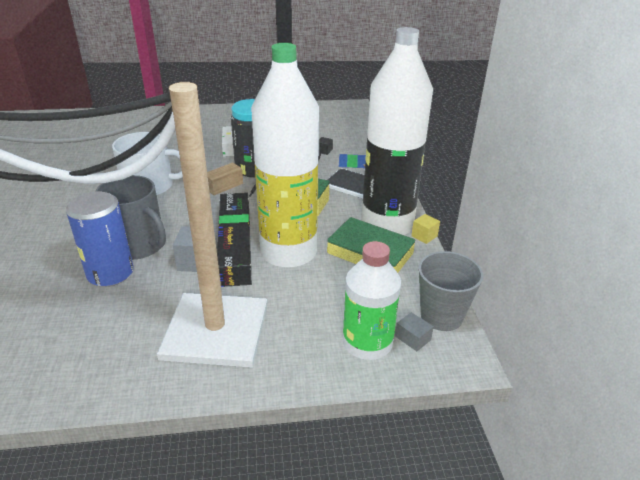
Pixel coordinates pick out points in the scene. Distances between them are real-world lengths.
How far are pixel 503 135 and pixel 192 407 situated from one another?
38.78 inches

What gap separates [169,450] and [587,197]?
117.8 centimetres

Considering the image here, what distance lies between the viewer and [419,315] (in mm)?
743

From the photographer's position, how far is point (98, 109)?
1.768 feet

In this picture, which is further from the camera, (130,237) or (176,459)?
(176,459)

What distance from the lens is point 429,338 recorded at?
0.70 meters

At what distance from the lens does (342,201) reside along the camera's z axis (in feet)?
3.19

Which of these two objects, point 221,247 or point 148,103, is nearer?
point 148,103

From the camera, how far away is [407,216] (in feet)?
2.87

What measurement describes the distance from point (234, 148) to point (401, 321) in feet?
1.61

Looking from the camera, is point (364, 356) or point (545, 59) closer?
point (364, 356)

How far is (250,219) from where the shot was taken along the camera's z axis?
92.3 centimetres

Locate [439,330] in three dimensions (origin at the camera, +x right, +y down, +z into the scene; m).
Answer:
(0.156, 0.118, 0.721)

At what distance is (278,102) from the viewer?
682 millimetres

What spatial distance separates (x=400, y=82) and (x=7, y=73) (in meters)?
2.16

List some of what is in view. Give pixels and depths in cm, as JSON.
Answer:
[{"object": "cup", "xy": [450, 276], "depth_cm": 74.1}, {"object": "block", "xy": [224, 178], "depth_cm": 98.1}]

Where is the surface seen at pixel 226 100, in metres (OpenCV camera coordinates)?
(-0.573, -0.855, 3.380)

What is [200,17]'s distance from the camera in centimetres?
376.6
